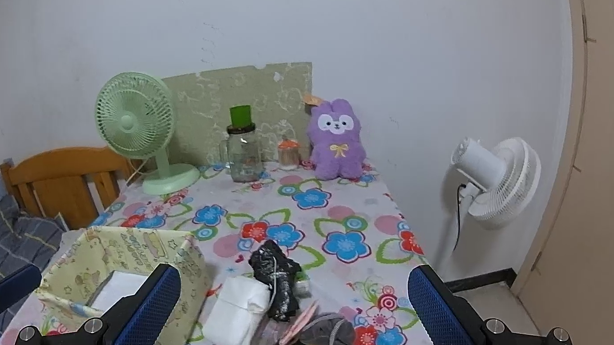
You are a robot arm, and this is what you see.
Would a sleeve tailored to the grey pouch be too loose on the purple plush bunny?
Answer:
No.
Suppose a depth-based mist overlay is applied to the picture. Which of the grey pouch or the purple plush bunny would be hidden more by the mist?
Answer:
The purple plush bunny.
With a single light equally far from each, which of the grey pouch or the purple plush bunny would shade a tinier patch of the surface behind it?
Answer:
The grey pouch.
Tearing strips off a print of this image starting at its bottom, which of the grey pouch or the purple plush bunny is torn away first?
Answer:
The grey pouch.
